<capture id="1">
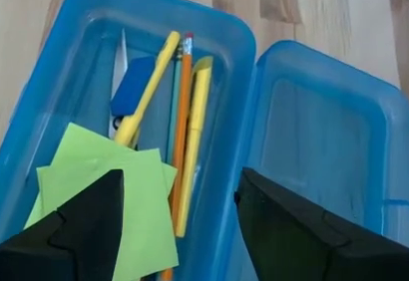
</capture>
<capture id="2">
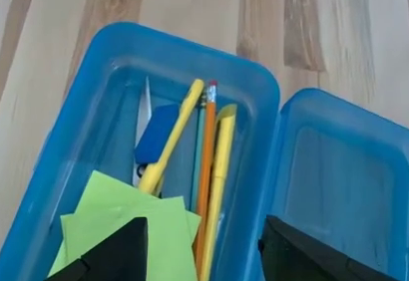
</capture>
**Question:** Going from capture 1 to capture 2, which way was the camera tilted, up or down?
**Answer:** up

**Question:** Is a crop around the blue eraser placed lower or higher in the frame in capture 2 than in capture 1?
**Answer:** lower

